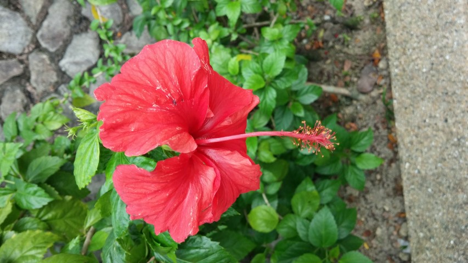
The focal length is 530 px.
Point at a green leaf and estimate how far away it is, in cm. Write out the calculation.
Position in the image: (86, 159)
Endpoints: (80, 188), (93, 129)
Apparent size = sqrt((93 - 80)^2 + (188 - 129)^2) = 60 px
Actual size: about 3.9 cm
Distance = focal length * actual size / apparent size = 530 * 3.9 / 60 = 34.5 cm
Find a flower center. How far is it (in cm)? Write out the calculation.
Position in the image: (297, 137)
Endpoints: (196, 140), (335, 137)
Apparent size = sqrt((335 - 196)^2 + (140 - 137)^2) = 139 px
Actual size: about 8.9 cm
Distance = focal length * actual size / apparent size = 530 * 8.9 / 139 = 33.9 cm
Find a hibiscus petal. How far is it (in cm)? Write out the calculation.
Position in the image: (154, 101)
Endpoints: (110, 148), (196, 56)
Apparent size = sqrt((196 - 110)^2 + (148 - 56)^2) = 126 px
Actual size: about 7.2 cm
Distance = focal length * actual size / apparent size = 530 * 7.2 / 126 = 30.3 cm
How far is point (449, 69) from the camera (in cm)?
49.1
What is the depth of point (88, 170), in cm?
34.0
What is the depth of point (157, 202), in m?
0.303
